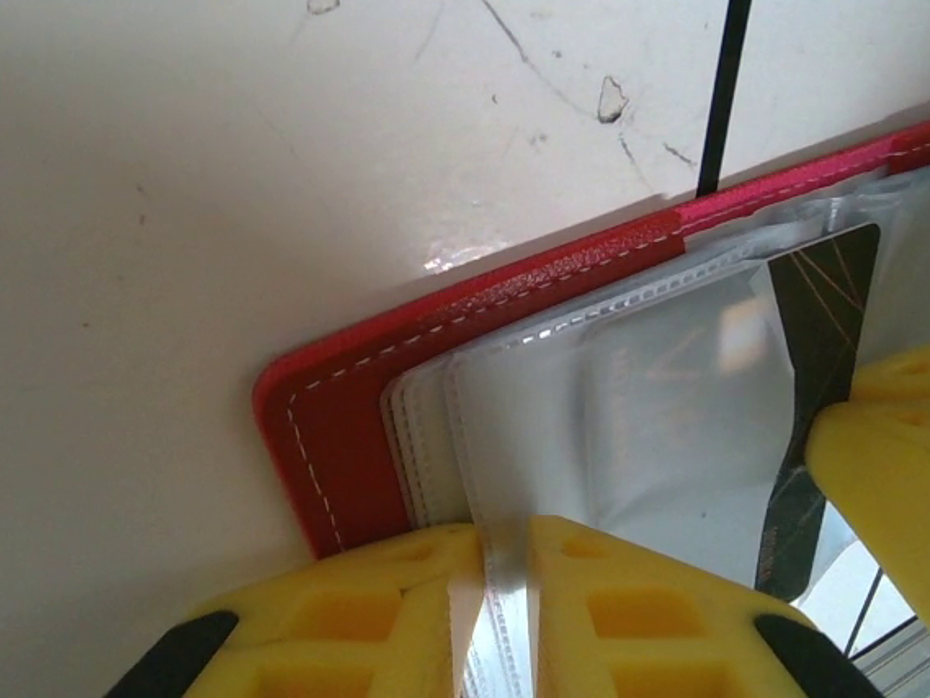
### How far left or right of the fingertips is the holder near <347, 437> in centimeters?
1.7 to the left

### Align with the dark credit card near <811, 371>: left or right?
right

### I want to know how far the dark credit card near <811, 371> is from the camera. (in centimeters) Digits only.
11.0

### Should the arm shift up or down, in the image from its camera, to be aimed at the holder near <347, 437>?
up

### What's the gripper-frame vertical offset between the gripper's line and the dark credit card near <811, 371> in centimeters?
1.4 up

